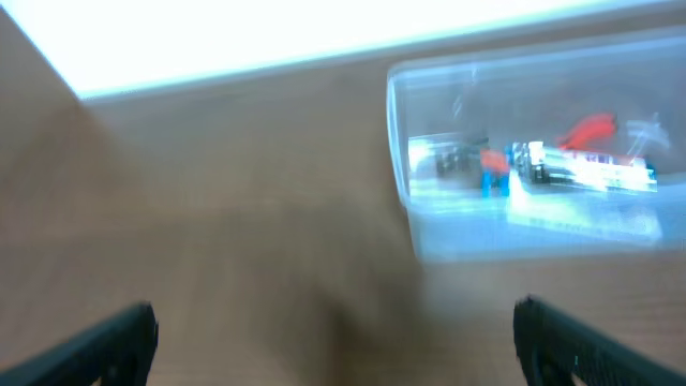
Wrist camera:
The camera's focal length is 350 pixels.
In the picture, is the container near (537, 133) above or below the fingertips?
above
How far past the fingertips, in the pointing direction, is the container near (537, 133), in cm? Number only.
33.2
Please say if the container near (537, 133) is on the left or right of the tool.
right
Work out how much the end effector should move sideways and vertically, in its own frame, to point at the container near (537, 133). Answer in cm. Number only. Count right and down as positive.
[22.9, 4.4]
